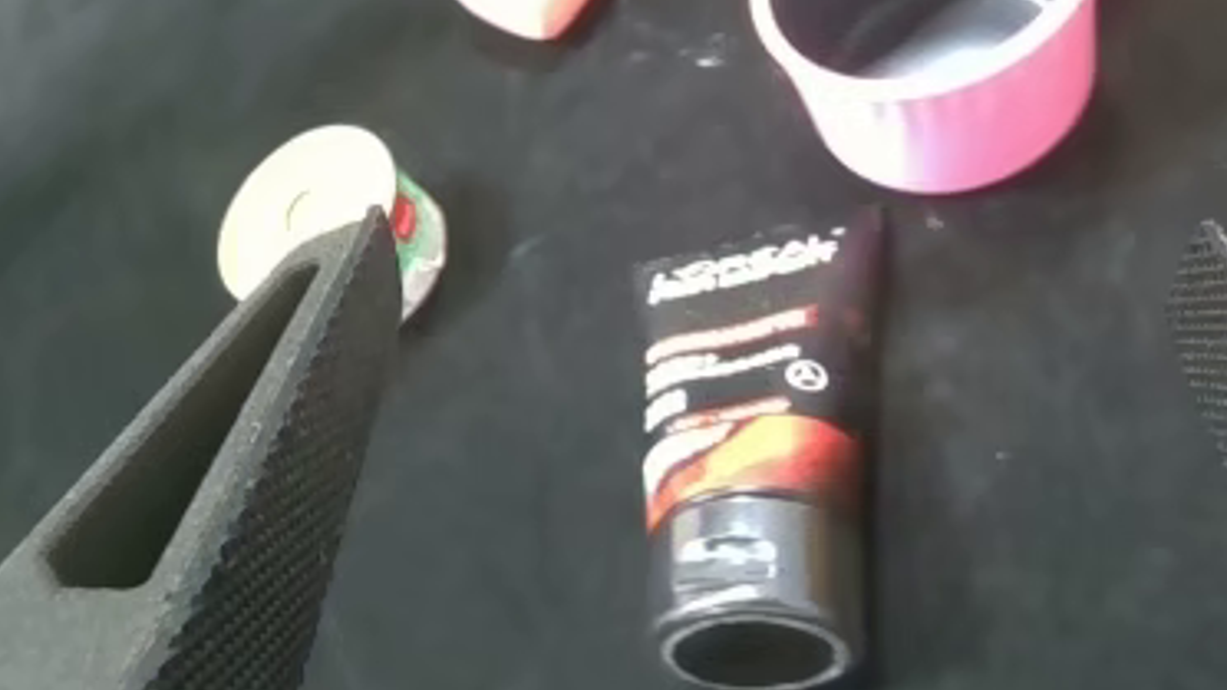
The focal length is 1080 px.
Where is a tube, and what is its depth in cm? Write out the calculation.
Position in the image: (753, 308)
Edges: (648, 450), (862, 450)
Size in pixels = 862 - 648 = 214 px
Actual size ~ 5.1 cm
Depth = focal length * actual size / size in pixels = 1080 * 5.1 / 214 = 25.7 cm
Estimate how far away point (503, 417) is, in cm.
32.3
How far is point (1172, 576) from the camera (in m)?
0.238
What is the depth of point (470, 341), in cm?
34.1
